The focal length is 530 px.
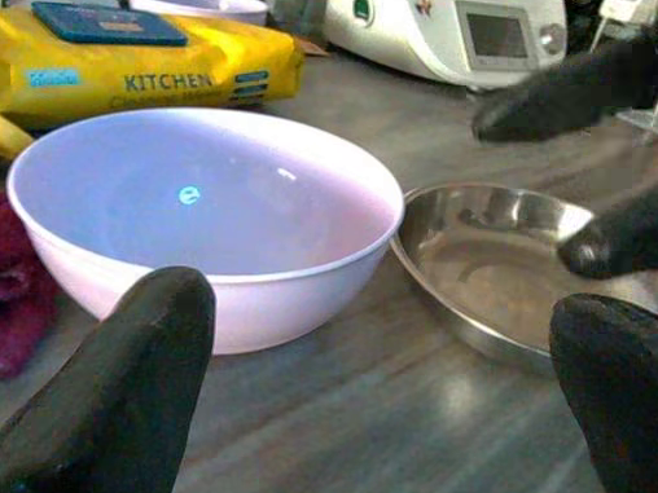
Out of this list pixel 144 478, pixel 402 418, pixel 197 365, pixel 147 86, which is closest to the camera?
pixel 144 478

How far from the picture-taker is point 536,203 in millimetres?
321

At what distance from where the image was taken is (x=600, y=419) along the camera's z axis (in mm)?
81

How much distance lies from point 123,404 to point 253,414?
130 mm

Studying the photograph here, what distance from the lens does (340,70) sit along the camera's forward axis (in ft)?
2.034

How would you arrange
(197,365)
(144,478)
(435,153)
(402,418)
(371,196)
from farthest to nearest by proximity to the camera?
(435,153) → (371,196) → (402,418) → (197,365) → (144,478)

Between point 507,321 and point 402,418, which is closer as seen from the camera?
point 402,418

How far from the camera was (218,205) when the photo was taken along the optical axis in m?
0.259

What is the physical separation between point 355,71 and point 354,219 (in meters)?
0.429

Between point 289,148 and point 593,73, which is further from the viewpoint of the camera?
point 289,148

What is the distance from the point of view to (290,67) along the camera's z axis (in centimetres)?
44.3

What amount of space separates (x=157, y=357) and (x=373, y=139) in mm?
393

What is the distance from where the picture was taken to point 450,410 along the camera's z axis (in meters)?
0.202

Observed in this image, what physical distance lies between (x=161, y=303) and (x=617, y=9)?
93.7 cm

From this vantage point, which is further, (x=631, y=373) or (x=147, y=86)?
(x=147, y=86)

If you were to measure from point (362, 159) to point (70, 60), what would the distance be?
20.7 cm

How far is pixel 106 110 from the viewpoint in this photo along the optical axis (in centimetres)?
35.1

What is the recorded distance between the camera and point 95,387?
0.063 meters

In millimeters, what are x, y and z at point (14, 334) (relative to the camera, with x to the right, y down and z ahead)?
(-114, 32, 193)

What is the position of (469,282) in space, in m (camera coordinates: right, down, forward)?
(0.072, 0.019, 0.266)

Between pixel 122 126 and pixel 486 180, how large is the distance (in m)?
0.273

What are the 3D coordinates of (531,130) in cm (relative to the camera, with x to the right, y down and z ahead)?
(8.1, -4.6, 20.8)

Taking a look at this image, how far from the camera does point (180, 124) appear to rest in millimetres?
259
